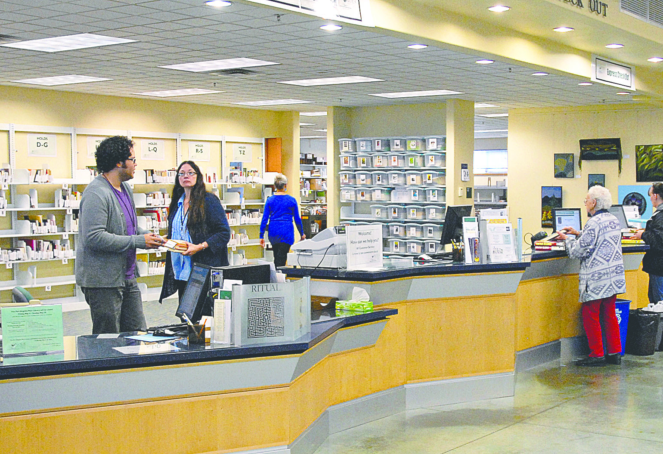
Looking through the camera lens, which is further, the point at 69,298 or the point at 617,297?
the point at 69,298

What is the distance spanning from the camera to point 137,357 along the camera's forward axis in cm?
402

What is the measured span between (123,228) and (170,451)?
160 cm

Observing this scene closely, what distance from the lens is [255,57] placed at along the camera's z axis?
874 cm

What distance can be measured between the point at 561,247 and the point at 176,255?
12.4ft

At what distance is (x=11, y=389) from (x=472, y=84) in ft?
27.4

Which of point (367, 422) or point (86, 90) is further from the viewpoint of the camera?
point (86, 90)

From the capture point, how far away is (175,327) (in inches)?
187

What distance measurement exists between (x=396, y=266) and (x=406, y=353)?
646 mm

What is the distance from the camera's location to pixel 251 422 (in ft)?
14.1

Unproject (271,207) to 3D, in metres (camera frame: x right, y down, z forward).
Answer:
(-0.76, -0.25, 10.55)

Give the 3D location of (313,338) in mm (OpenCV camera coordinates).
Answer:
(-96, 606, 4525)

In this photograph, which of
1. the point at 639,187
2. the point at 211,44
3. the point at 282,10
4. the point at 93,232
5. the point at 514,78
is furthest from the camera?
the point at 639,187

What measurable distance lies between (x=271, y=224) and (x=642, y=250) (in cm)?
446

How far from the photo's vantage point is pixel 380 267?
590cm

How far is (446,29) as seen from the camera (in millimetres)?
7644

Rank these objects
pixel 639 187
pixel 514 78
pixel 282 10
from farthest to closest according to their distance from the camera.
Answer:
pixel 639 187 → pixel 514 78 → pixel 282 10

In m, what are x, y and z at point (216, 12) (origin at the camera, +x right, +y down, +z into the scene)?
(-0.87, -1.62, 6.39)

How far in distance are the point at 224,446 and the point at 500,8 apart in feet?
15.9

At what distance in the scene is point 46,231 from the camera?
37.3 ft

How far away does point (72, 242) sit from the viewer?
40.1 feet

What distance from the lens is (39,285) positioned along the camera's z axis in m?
11.2

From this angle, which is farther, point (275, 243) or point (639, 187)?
point (639, 187)
